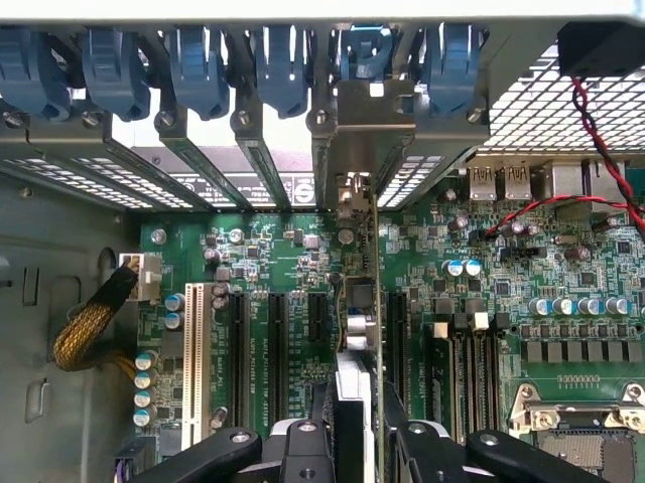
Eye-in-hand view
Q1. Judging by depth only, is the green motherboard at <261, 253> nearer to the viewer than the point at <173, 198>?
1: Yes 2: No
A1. 2

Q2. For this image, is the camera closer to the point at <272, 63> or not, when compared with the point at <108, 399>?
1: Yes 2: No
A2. 1

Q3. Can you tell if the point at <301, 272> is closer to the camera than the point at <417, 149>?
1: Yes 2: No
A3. 2

